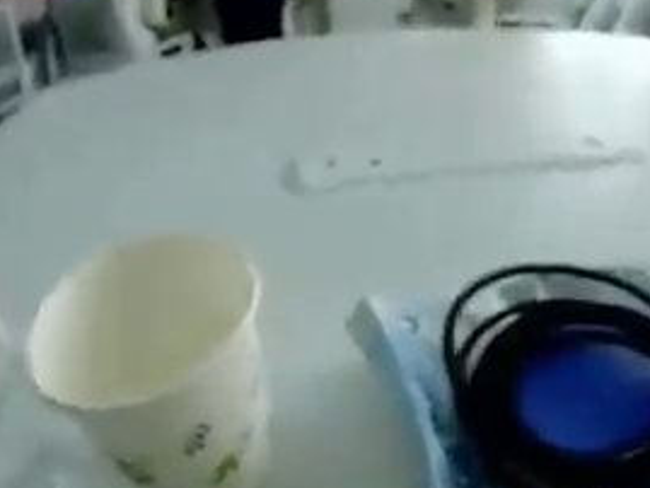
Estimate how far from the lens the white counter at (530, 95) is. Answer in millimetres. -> 510 millimetres
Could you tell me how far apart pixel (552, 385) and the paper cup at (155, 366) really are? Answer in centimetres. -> 14.2 centimetres
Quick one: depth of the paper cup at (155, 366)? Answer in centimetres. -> 15.8 centimetres
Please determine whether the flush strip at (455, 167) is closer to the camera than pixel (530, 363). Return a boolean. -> false
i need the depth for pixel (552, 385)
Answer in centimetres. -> 17.3 centimetres
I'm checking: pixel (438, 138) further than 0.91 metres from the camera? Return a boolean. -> false
